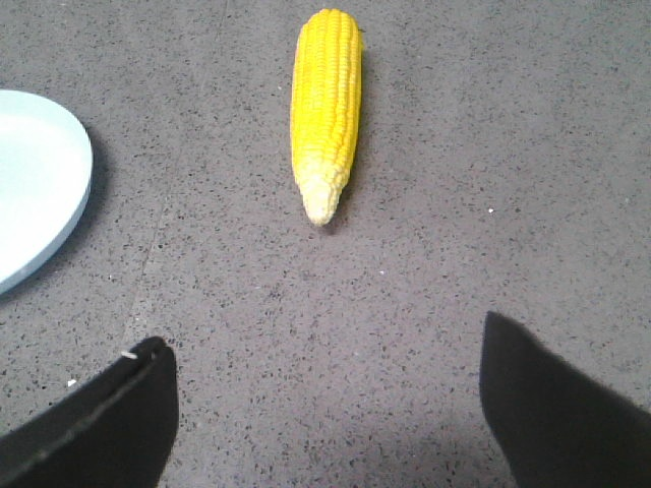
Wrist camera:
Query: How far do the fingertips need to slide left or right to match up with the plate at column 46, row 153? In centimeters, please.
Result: left: 20.3cm
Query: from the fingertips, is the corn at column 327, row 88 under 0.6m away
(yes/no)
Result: yes
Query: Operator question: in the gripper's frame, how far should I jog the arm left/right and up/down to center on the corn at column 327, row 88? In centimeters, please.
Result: left: 0.2cm and up: 4.3cm
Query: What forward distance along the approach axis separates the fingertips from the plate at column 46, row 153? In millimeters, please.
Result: 261mm
